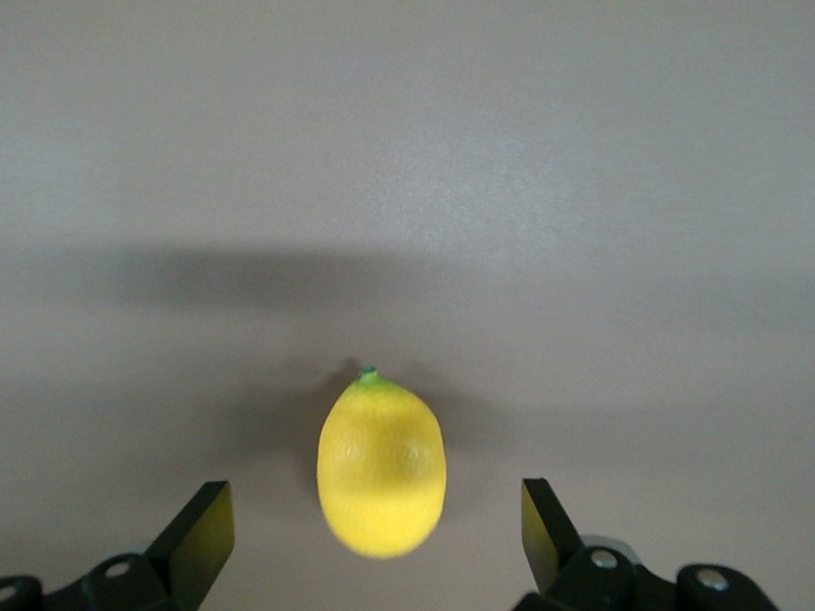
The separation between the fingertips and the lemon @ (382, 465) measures 3.9 centimeters.
